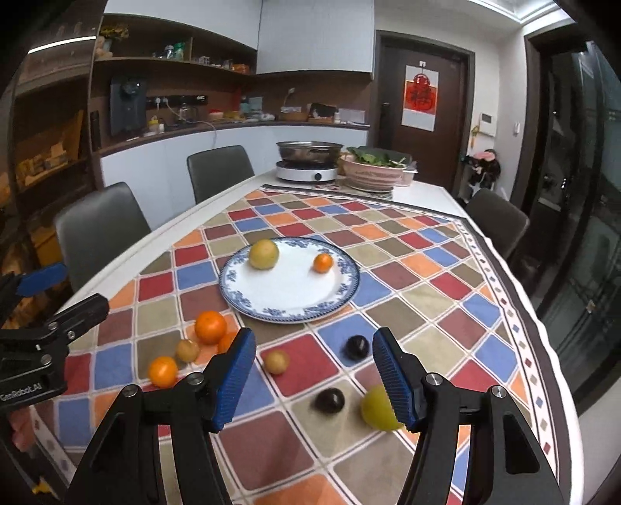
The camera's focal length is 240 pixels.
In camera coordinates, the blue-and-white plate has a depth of 34 centimetres.
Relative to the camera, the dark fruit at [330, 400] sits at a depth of 19 centimetres.
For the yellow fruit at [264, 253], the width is 5 centimetres.
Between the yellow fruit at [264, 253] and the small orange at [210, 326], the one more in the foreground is the small orange.
